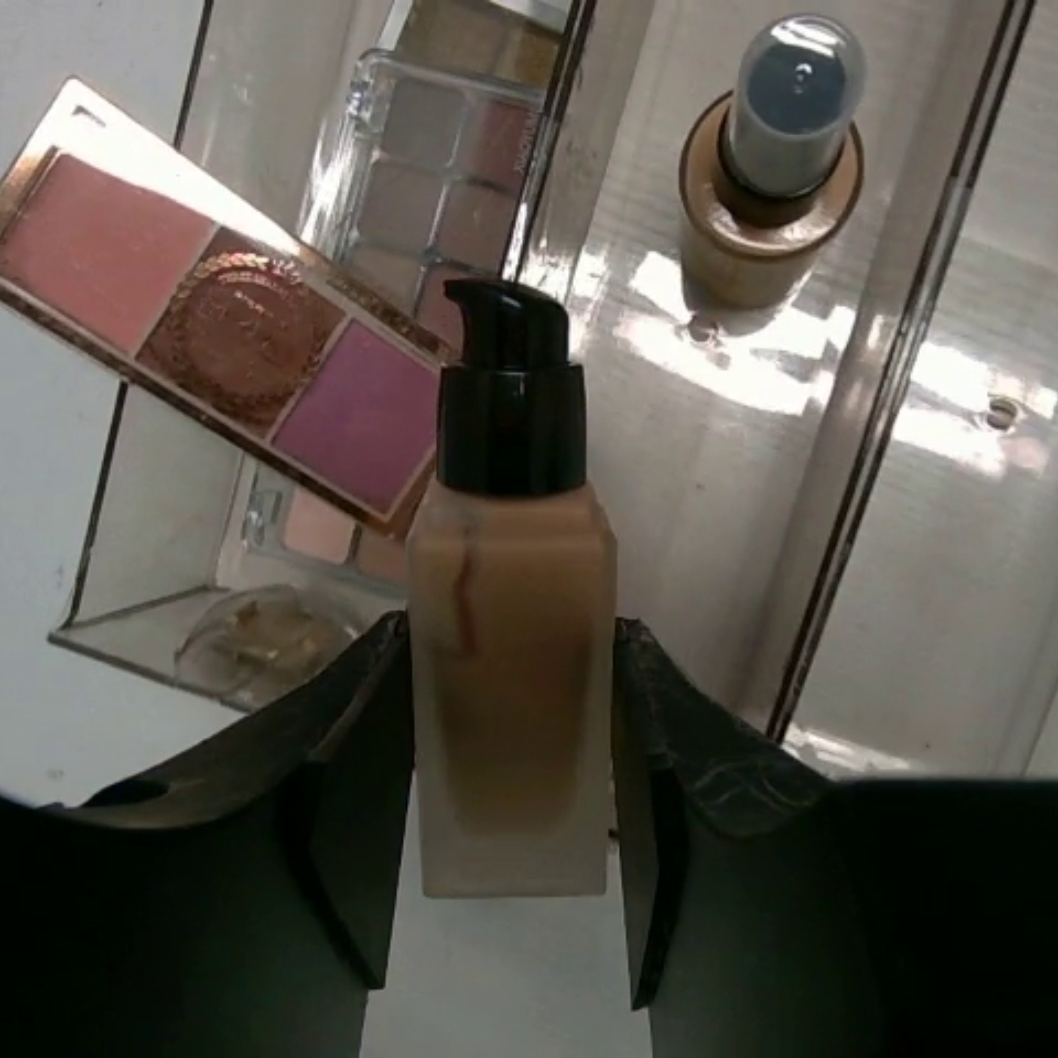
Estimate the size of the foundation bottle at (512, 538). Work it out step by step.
True size ~ 9.6 cm
Endpoints: (512, 285), (512, 893)
Size in pixels = 893 - 285 = 608 px
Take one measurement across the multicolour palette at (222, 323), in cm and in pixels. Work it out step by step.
True size ~ 4.4 cm
Endpoints: (173, 404), (280, 229)
Size in pixels = sqrt((280 - 173)**2 + (404 - 229)**2) = 205 px
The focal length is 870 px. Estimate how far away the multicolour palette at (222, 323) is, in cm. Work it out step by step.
Depth = focal length * true size / size in pixels = 870 * 4.4 / 205 = 18.7 cm
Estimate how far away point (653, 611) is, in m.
0.239
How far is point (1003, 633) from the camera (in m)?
0.226
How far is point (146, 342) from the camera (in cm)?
18.2
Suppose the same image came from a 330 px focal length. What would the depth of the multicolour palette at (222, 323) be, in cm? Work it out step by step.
Depth = focal length * true size / size in pixels = 330 * 4.4 / 205 = 7.1 cm
